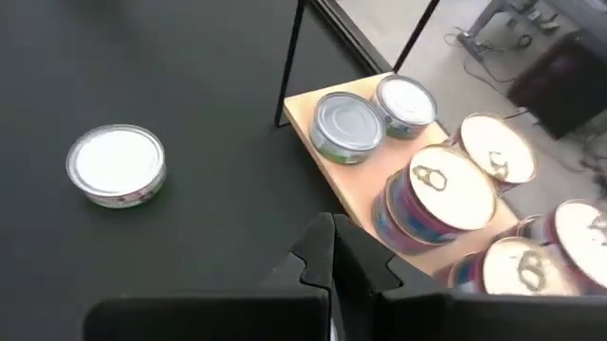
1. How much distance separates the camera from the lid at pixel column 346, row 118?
It's roughly 0.353 meters from the lens.
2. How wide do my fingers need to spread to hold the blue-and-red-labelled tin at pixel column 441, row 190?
Around 0.074 meters across.
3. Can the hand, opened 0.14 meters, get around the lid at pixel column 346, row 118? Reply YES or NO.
YES
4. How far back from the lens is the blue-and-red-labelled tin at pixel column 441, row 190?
I'd estimate 0.263 meters.
